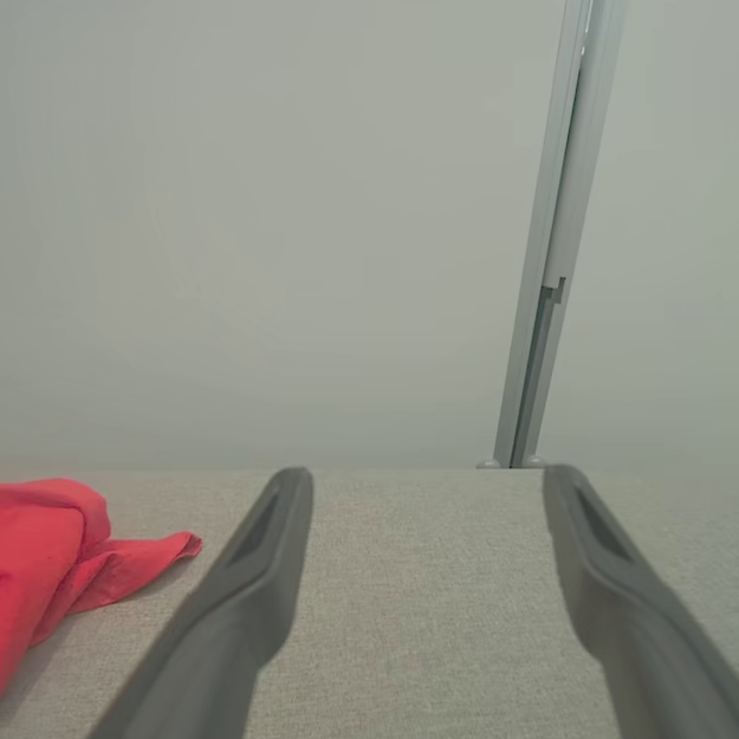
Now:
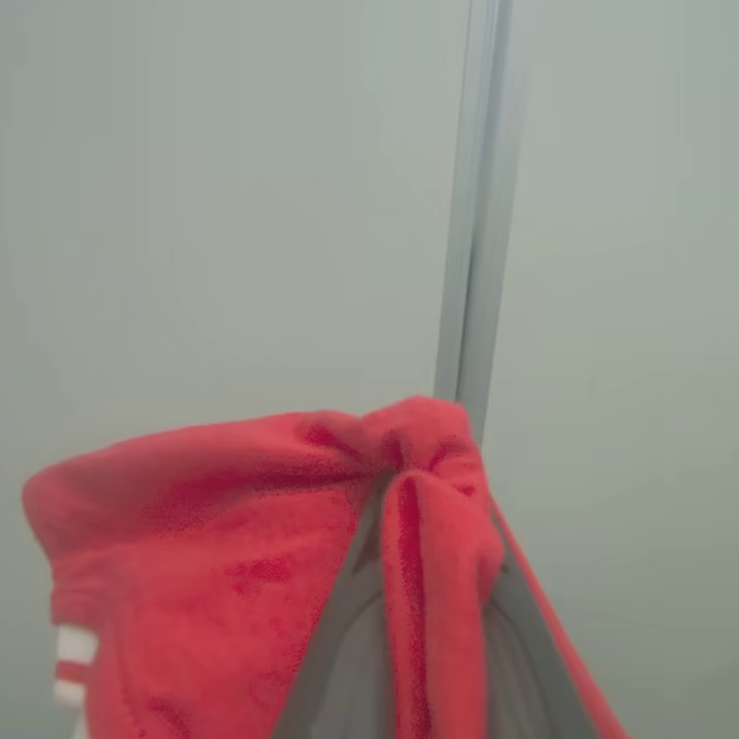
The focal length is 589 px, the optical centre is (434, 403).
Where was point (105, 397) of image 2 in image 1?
[277, 189]
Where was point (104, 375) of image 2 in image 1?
[277, 170]
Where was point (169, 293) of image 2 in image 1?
[326, 106]
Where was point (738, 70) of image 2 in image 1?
out of view
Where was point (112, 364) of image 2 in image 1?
[283, 162]
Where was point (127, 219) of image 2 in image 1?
[297, 42]
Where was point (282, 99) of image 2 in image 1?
out of view
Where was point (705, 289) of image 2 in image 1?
out of view
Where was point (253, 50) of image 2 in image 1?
out of view
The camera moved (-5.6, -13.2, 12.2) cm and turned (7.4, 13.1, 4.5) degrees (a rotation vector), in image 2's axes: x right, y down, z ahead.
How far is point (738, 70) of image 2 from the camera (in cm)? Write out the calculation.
In image 1: out of view, so can't triangulate
Depth: about 69.3 cm
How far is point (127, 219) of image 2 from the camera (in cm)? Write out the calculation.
In image 1: (297, 42)
Lens distortion: too large to triangulate
Depth: about 46.8 cm
